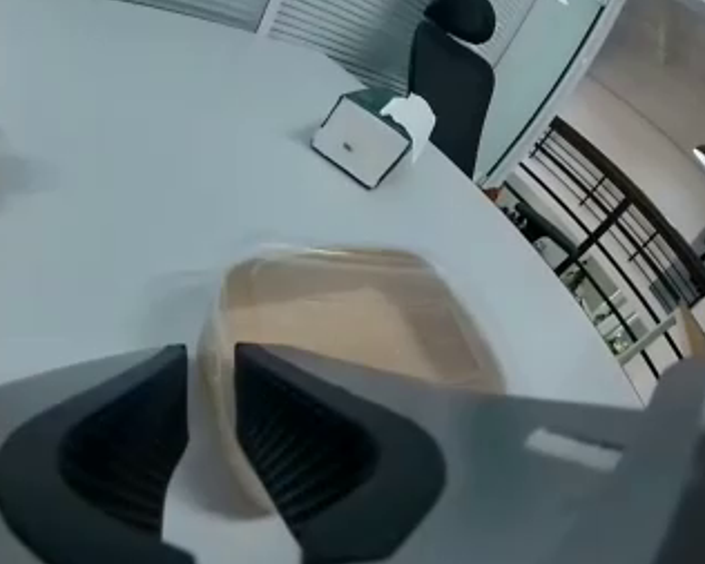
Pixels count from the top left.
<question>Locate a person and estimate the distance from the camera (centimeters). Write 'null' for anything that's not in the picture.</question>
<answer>null</answer>
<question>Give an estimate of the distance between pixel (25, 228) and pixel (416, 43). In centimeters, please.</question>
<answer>Around 83.3 cm.</answer>
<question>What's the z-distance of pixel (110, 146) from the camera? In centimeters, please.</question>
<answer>Around 18.5 cm.</answer>
